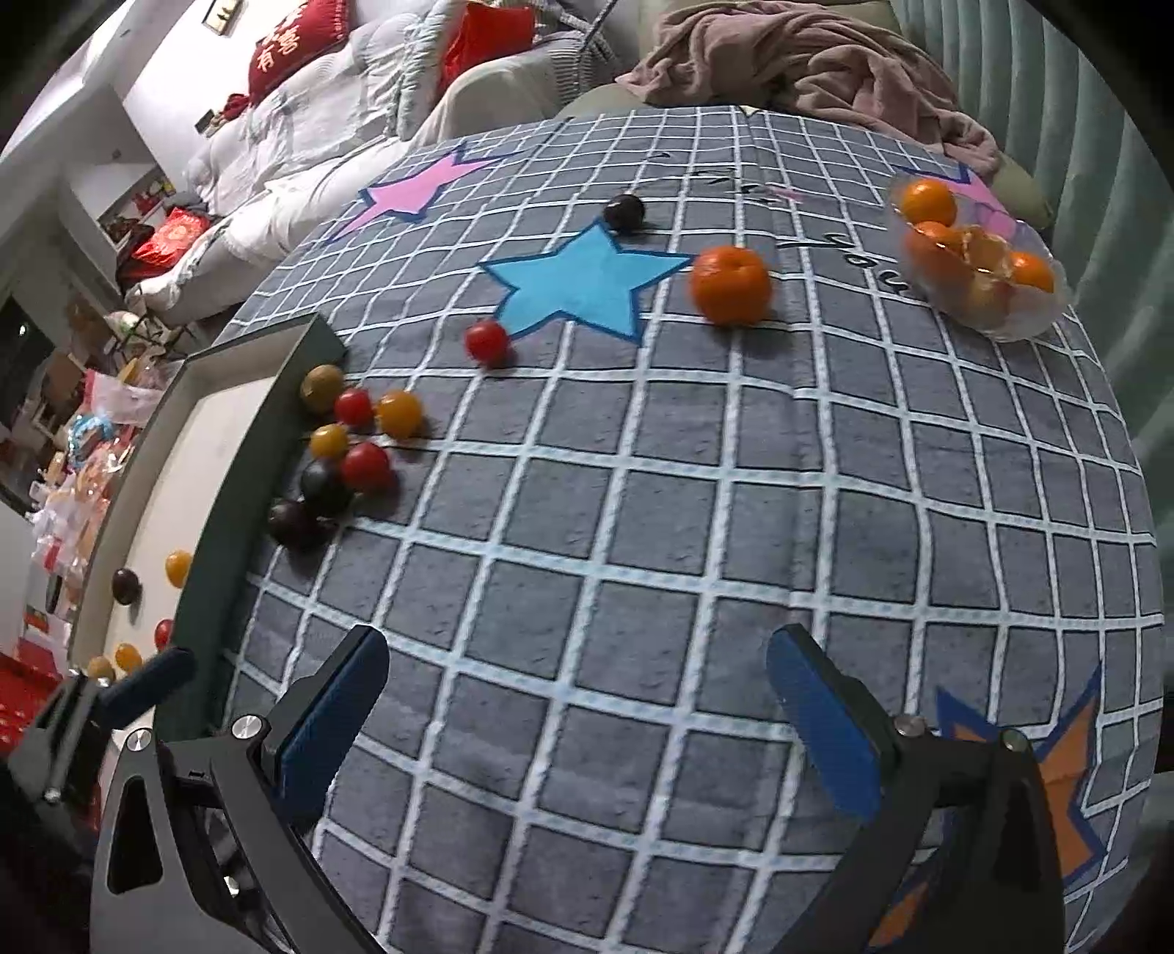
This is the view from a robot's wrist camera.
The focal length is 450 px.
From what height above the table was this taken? ~14.3 centimetres
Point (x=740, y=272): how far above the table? ~2.8 centimetres
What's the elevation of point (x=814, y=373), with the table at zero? ~0.0 centimetres
